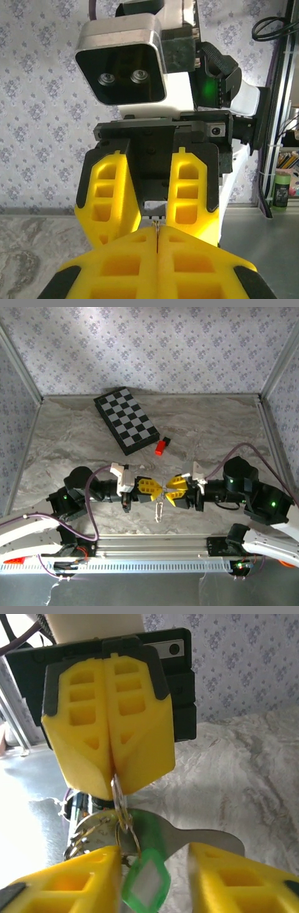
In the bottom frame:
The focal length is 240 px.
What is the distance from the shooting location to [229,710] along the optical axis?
2.717 ft

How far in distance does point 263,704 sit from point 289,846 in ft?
1.818

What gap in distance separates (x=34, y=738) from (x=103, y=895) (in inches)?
31.68

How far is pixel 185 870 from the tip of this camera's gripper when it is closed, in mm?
367

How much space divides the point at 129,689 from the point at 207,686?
71.5 cm

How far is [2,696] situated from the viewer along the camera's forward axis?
66.3cm

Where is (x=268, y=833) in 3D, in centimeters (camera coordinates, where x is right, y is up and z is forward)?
(22.6, -13.3, 45.7)

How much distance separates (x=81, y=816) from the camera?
1.764 feet

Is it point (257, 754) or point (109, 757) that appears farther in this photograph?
point (257, 754)

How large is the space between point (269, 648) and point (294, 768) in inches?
14.96

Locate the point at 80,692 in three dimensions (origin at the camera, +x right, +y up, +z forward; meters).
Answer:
(-0.028, 0.029, 0.100)

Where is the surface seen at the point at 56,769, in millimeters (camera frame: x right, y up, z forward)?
(-257, -16, 672)

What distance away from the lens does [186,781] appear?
1.922ft

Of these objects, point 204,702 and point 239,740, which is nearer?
point 239,740

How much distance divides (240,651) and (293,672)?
21.2 centimetres

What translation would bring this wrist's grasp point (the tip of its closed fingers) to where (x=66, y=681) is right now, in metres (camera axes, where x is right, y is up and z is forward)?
(-0.037, 0.070, 0.010)

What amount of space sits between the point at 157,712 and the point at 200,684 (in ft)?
2.358

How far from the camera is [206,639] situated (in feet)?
2.198

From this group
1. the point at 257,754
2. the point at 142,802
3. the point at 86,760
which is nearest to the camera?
the point at 86,760

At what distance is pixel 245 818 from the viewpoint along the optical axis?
0.489m

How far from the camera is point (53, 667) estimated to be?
11.2 centimetres

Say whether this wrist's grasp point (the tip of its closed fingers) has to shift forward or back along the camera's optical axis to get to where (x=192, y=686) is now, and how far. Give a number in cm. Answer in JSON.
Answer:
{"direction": "forward", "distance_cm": 5.5}

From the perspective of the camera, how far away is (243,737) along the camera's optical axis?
69.2cm

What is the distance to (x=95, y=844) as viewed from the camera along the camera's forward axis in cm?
11.8

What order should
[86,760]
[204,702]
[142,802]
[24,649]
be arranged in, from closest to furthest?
[86,760] < [24,649] < [142,802] < [204,702]

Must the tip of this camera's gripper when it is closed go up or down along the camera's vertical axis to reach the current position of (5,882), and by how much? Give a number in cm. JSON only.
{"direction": "down", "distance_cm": 18.2}

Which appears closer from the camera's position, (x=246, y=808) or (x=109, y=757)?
(x=109, y=757)
